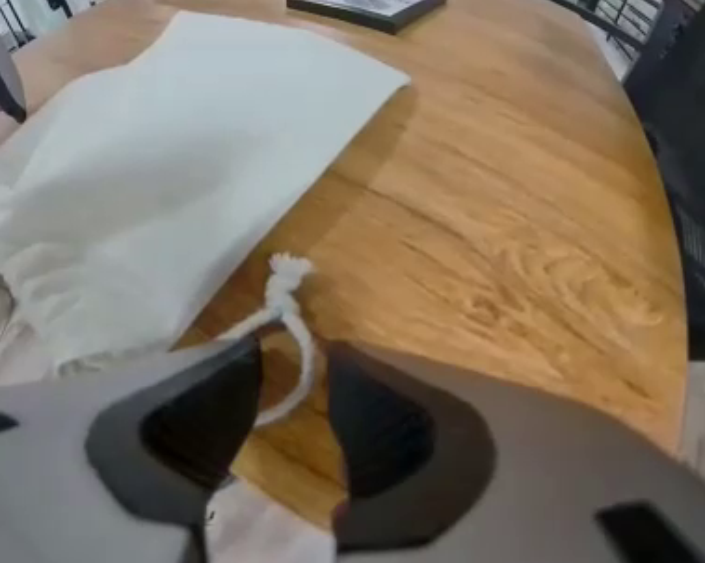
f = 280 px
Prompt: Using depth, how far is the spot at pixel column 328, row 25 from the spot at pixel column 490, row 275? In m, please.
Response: Estimated: 0.300 metres.

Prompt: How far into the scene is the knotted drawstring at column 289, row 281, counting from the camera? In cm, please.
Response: That's 12.4 centimetres.

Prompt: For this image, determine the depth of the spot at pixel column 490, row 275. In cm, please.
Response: It's 14.2 centimetres away.

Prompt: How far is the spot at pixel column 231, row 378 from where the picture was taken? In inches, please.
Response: Roughly 3.4 inches from the viewpoint.

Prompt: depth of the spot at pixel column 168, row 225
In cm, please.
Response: Depth: 11.3 centimetres.

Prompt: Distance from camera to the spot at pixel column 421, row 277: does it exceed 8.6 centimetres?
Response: Yes

